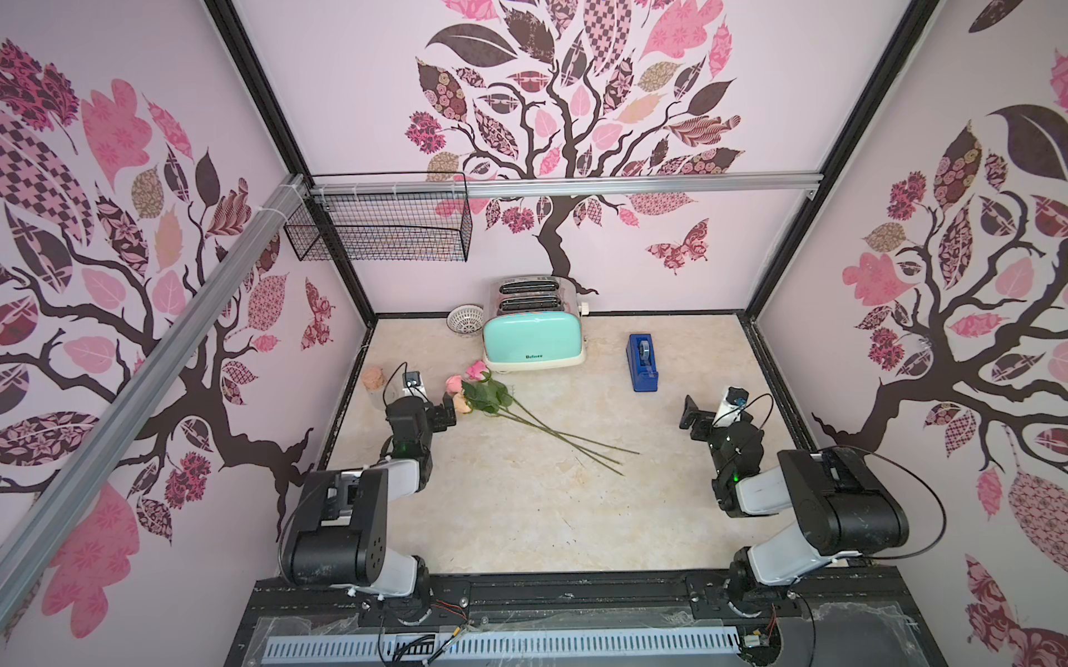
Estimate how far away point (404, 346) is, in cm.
116.6
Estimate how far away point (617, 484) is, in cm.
90.2
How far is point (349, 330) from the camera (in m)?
1.187
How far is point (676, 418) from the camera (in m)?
1.009
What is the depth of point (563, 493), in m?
0.891
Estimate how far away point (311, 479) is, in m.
0.484
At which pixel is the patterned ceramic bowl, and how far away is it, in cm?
(464, 319), 119.3 cm
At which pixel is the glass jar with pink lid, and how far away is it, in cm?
(372, 375), 95.2 cm
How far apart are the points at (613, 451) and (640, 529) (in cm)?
17.9
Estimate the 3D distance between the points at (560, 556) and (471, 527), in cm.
19.4
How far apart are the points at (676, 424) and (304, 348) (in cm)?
91.4
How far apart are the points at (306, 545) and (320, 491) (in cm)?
5.8
